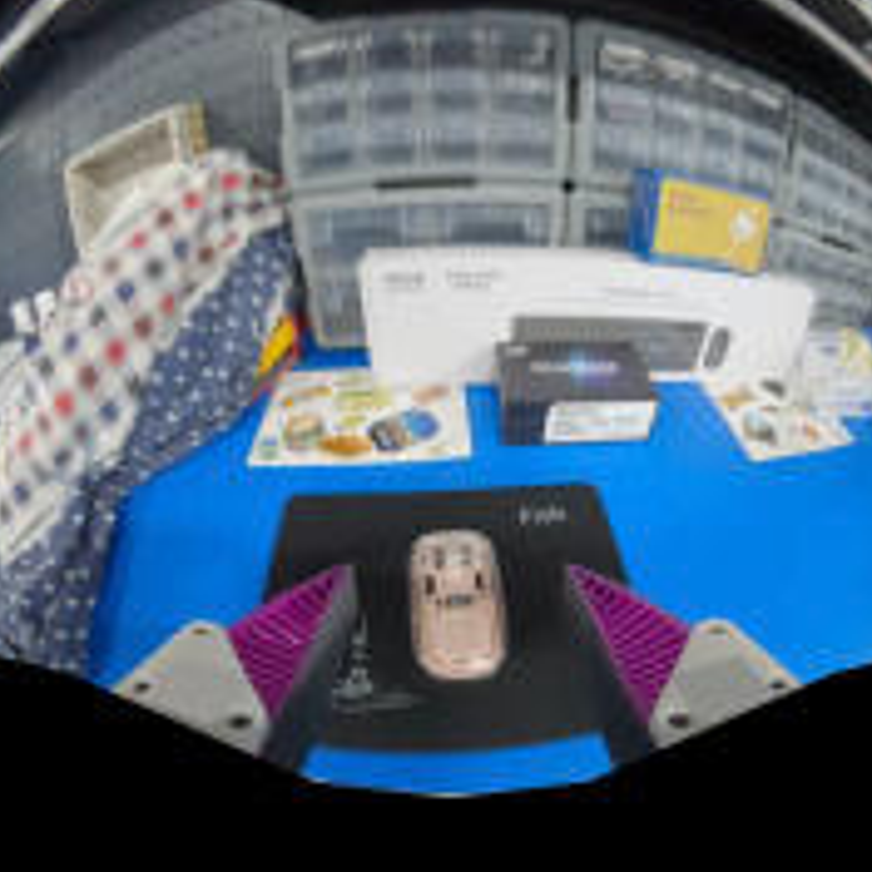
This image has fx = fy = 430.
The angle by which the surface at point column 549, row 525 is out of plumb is 89°.
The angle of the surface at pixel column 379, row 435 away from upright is 88°.
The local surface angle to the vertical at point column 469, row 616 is 89°.
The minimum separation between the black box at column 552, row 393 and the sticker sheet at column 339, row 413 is 1.1in.
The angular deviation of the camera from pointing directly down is 47°.
